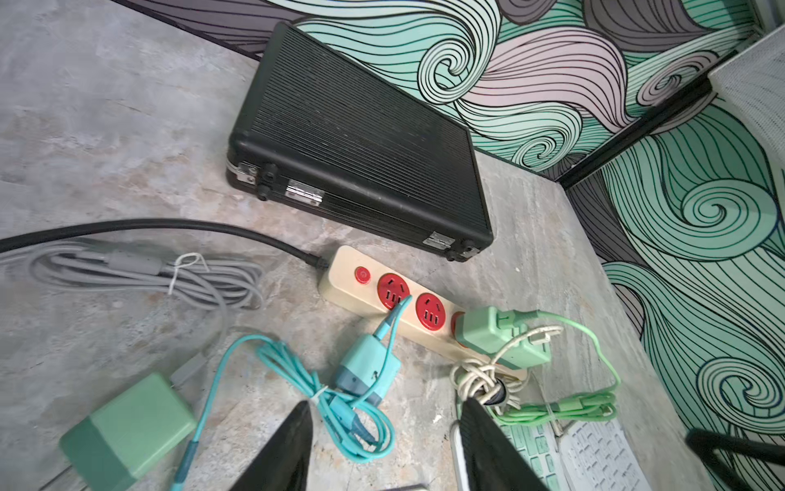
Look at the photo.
Input: If the power strip located at (344, 276) were spun around to face directly away from the green charger located at (488, 336), which side of the picture would it be facing, left or right?
Output: left
Input: In standard image pixel coordinates, would the check x(the green charger located at (488, 336)) < x(the teal charger located at (367, 370)) pass?
Output: no
